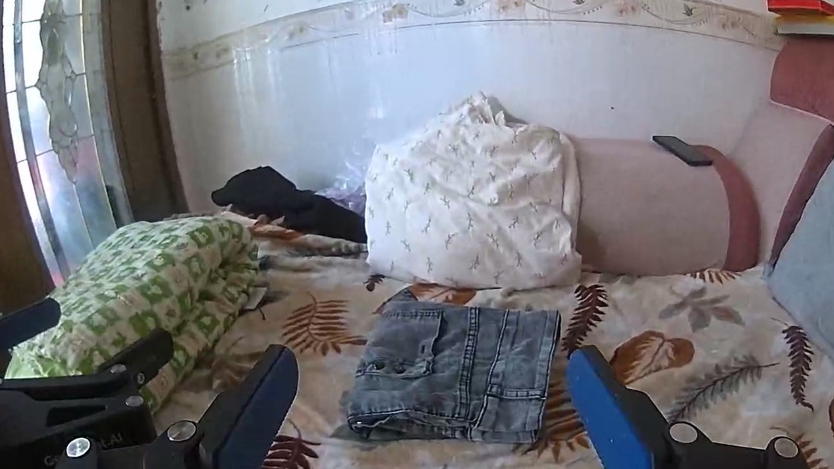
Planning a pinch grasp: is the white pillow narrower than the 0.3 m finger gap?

no

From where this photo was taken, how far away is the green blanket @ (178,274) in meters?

0.473 m

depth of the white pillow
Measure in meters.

0.689 m

